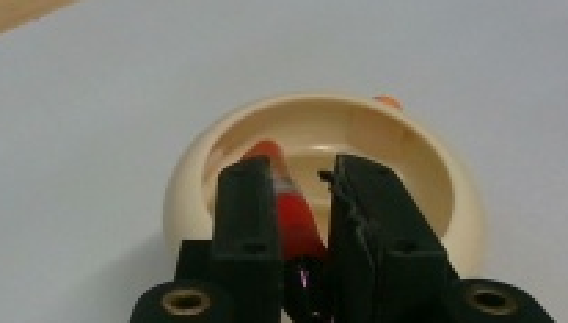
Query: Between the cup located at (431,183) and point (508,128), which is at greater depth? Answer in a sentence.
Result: Comparing how far the cup located at (431,183) and point (508,128) are from the camera, the farther is point (508,128).
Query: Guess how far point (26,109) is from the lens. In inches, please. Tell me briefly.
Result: Point (26,109) appears at a camera distance of 13.7 inches.
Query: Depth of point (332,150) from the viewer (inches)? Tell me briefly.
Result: Looking through the camera, point (332,150) is about 9.2 inches away.
